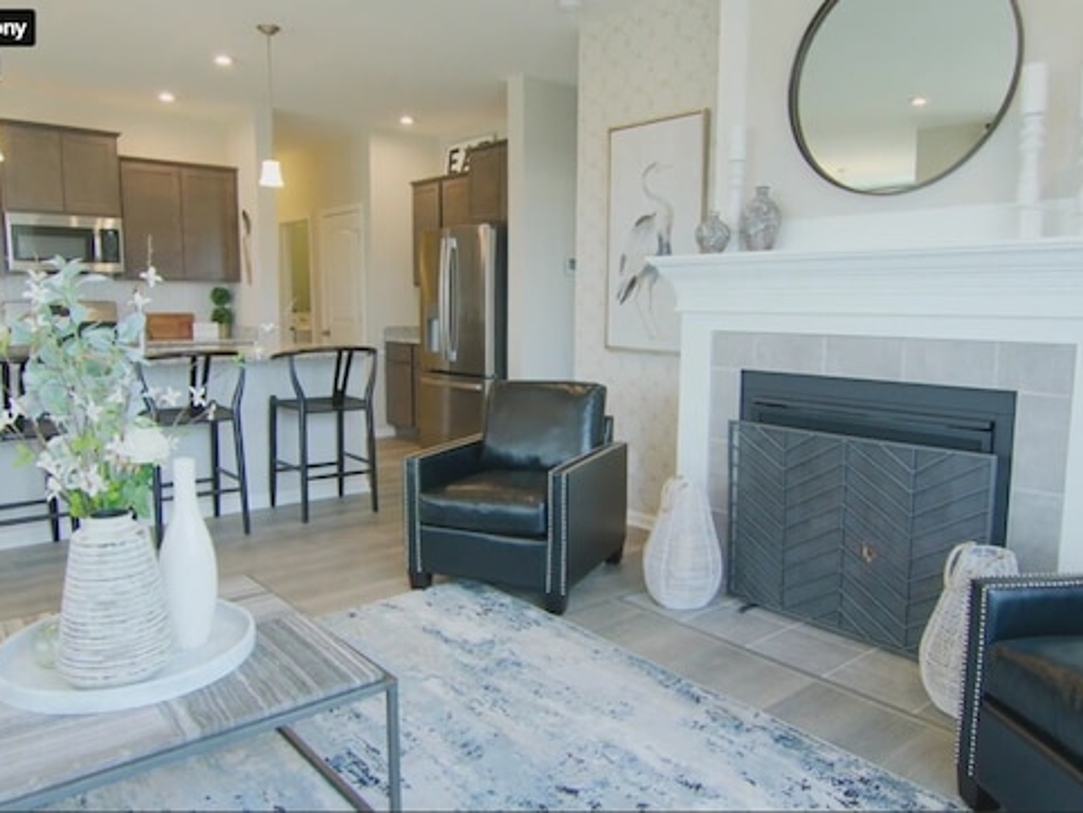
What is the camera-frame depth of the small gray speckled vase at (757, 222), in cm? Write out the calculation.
Edges: (765, 185), (754, 251)
Physical size across the line of sight ≈ 26.0 cm
Apparent size = √((765 − 754)² + (251 − 185)²) = 67 px
Focal length ≈ 800 px
Depth = focal length × physical size / apparent size = 800 × 26.0 / 67 = 310.4 cm
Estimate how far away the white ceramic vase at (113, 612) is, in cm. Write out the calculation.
Edges: (113, 516), (113, 687)
Physical size across the line of sight ≈ 35.2 cm
Apparent size = 687 − 516 = 171 px
Depth = focal length × physical size / apparent size = 800 × 35.2 / 171 = 164.7 cm
